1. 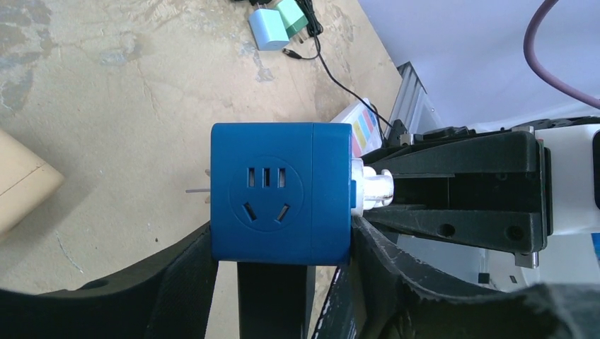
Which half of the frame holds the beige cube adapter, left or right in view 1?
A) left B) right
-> A
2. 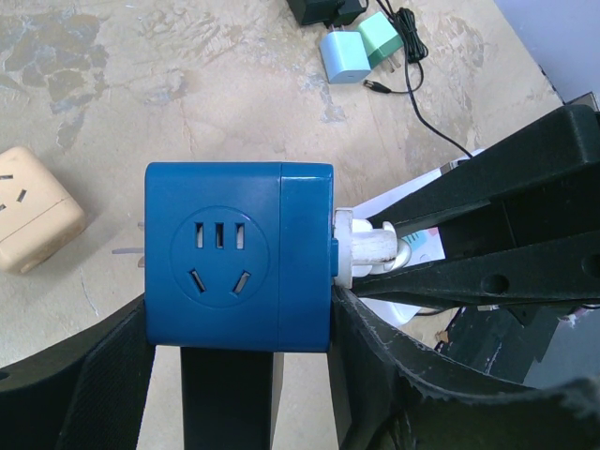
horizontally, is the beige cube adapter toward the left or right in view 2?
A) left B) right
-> A
